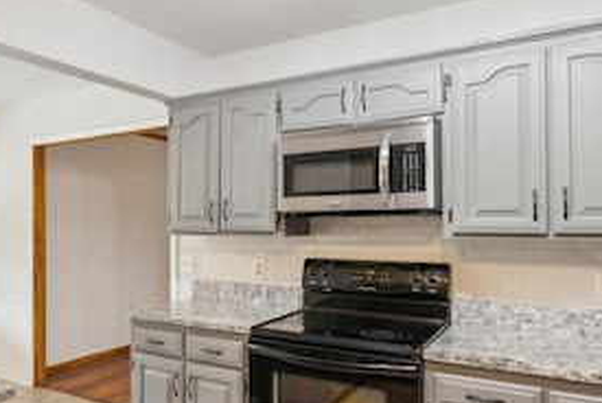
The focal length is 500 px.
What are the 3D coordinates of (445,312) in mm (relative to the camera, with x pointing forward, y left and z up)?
(2483, -674, -551)

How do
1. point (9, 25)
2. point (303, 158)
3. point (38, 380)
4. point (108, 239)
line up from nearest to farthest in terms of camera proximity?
point (9, 25), point (303, 158), point (38, 380), point (108, 239)

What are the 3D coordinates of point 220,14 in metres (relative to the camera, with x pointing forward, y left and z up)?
(2.57, 0.44, 0.93)

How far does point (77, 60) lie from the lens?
235 cm

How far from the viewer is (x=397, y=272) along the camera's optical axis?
102 inches

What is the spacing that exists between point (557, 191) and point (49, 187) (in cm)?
398

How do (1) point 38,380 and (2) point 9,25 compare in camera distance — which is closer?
(2) point 9,25

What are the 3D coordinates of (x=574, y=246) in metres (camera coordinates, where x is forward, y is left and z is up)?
(2.34, -1.18, -0.21)

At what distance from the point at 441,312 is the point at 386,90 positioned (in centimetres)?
109

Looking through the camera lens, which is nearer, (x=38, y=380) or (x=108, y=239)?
(x=38, y=380)

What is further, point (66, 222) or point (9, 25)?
point (66, 222)

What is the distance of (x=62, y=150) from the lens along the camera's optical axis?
4.50 metres

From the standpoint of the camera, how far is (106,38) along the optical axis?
2510 millimetres

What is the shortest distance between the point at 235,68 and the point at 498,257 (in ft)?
6.08

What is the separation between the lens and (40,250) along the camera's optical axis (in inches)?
161

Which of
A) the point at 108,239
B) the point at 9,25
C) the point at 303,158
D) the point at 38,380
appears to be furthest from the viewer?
the point at 108,239

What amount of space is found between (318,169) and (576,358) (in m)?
1.33

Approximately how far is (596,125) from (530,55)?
38cm

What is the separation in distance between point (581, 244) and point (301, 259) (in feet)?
4.51

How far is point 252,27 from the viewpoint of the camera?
2762 mm

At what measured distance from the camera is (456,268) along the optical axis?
2.55 m

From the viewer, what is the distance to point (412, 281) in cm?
256

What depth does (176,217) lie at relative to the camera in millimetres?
2979
